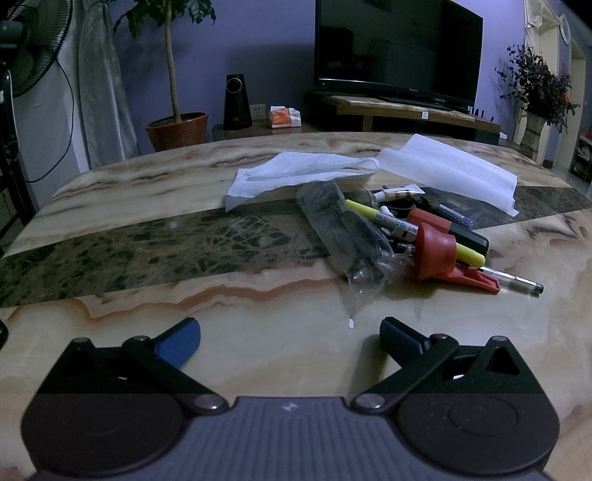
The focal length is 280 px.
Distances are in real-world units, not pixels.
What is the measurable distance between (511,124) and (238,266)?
2.749 m

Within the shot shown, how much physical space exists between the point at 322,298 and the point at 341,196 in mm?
95

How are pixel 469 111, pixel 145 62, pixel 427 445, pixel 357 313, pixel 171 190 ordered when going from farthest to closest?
pixel 469 111 > pixel 145 62 > pixel 171 190 > pixel 357 313 > pixel 427 445

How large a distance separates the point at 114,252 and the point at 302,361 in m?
0.195

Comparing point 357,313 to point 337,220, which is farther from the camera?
point 337,220

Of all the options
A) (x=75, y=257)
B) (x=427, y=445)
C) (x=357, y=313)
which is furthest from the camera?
(x=75, y=257)

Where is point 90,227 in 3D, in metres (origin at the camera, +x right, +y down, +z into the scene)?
(-0.231, -0.032, 0.254)

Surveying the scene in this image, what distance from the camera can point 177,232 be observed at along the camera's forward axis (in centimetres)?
24.0

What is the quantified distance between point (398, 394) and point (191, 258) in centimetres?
18.7

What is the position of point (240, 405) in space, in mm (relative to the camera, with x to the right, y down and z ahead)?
(-12, 36, 58)

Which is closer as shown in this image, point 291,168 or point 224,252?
point 224,252

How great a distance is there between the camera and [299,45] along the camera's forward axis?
1.107m

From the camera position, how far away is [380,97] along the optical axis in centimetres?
110.5

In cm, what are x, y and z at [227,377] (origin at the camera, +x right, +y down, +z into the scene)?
(-3.4, 6.5, 13.3)

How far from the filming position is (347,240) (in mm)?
201

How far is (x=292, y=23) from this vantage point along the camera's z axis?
1028mm

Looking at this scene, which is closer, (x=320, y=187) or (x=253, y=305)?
(x=253, y=305)

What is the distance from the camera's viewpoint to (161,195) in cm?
30.6

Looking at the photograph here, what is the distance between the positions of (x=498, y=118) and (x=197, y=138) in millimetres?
2318

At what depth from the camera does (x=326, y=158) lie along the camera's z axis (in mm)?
344

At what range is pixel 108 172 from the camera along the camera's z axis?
400 mm

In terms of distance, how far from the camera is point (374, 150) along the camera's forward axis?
1.433 feet

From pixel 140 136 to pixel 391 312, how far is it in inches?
56.48
